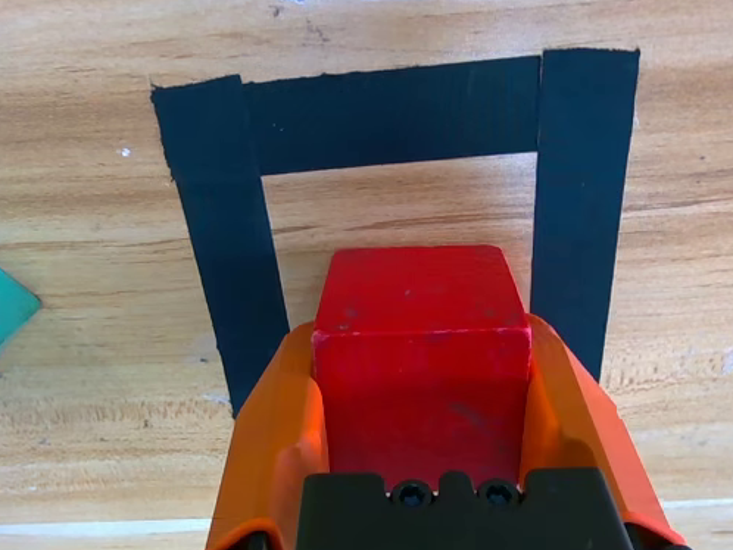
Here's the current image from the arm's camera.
The segment joining the spot at pixel column 580, row 119 and the red cube at column 421, row 350 has a length of 62 mm.
The segment joining the spot at pixel column 398, row 512 and the spot at pixel column 327, row 209 has a length of 83 mm.
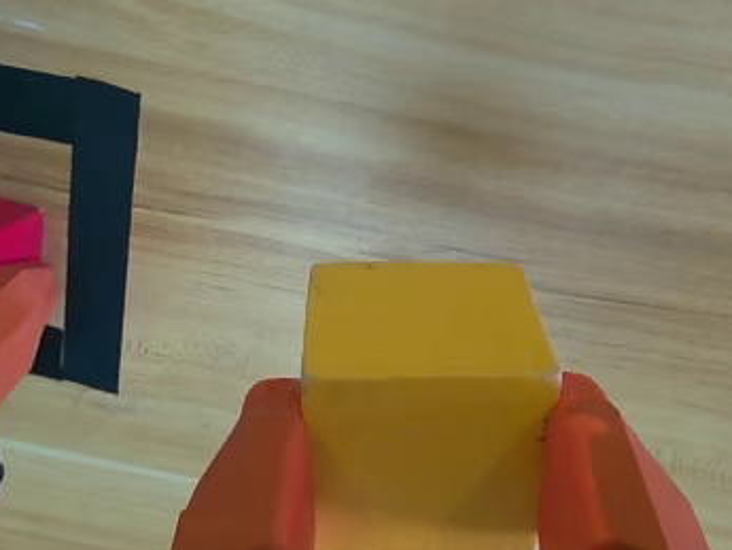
The segment joining the spot at pixel column 130, row 124 and the yellow cube at column 414, row 410 has a length of 165 mm.
The segment joining the spot at pixel column 660, row 77 and the spot at pixel column 514, row 523 has a length of 151 mm.
